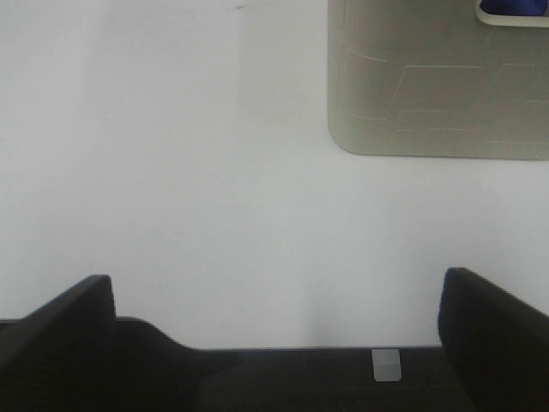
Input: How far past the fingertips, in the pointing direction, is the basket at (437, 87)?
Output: 14.8 centimeters.
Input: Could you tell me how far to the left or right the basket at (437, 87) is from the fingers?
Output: 9.6 centimeters to the right.
